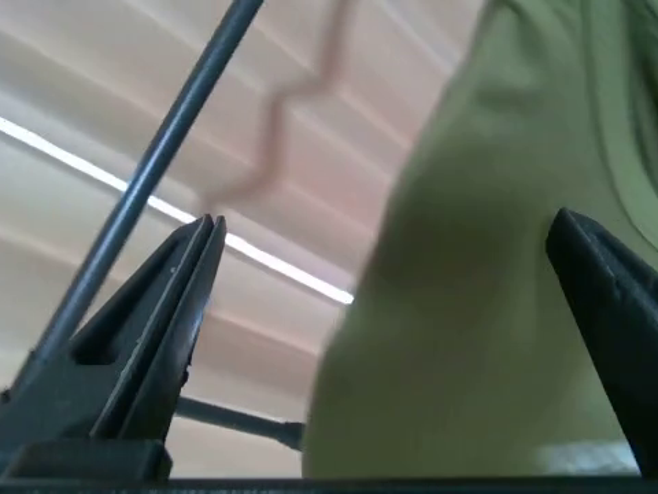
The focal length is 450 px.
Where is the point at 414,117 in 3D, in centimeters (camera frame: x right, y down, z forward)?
(13.5, -20.5, 69.3)

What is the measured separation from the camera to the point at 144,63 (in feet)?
1.625

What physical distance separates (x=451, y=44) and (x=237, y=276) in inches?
19.07

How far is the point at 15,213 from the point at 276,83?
0.325 metres

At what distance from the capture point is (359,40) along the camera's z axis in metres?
0.608

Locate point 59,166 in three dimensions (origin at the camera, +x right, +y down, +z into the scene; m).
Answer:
(-0.284, -0.085, 0.479)

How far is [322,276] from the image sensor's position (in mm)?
680

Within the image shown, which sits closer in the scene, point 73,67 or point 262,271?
point 73,67

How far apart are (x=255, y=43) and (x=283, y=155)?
0.463 feet

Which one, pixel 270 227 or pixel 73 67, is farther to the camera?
pixel 270 227

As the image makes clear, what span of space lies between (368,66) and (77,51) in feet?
1.171

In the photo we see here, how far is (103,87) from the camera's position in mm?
483

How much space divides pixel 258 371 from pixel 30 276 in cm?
32.0

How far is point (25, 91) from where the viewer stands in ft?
1.475

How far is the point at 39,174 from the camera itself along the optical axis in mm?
473

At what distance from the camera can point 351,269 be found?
713 millimetres

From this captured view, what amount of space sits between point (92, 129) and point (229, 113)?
0.151m

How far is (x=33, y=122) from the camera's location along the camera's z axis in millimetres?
459

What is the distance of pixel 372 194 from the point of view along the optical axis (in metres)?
0.697

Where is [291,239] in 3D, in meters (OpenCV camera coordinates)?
(-0.054, -0.011, 0.640)
